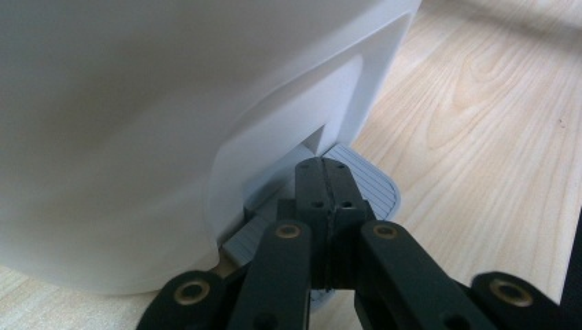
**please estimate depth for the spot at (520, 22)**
Approx. 279 millimeters.

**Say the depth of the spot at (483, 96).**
Approx. 208 millimeters.

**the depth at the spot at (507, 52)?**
Approx. 245 millimeters.

